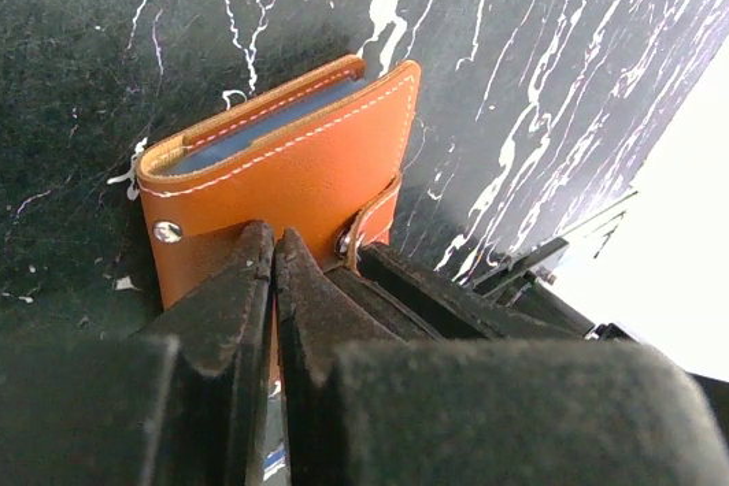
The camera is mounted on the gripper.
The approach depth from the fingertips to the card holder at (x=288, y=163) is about 0.5 cm.
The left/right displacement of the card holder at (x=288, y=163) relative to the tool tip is 0.4 cm to the right.
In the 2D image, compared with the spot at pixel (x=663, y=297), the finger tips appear higher.
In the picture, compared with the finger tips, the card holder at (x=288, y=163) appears higher.
